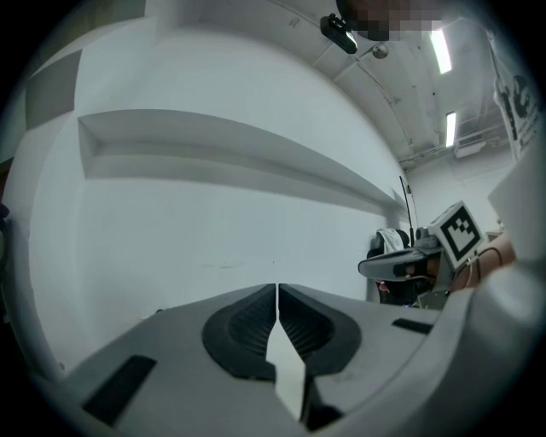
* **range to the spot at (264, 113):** 15.4 inches
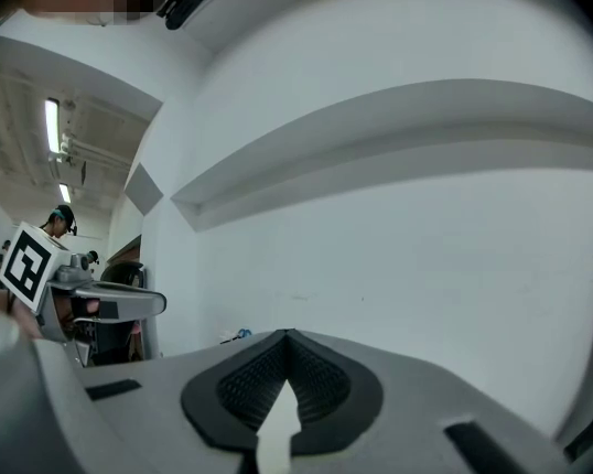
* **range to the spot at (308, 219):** 19.7 inches
